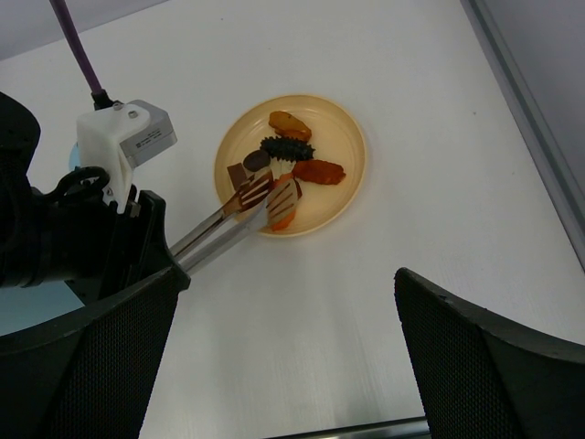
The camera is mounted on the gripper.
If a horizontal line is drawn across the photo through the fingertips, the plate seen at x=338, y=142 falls above it.
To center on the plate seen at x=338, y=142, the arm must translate right.
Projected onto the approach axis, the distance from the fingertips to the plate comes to 11.9 inches.
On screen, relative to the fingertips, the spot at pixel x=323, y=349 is lower.
